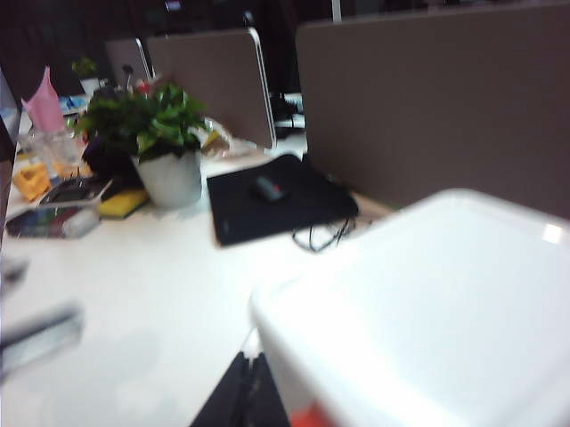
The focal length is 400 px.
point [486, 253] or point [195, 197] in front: point [486, 253]
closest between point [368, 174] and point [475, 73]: point [475, 73]
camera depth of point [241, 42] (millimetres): 1147
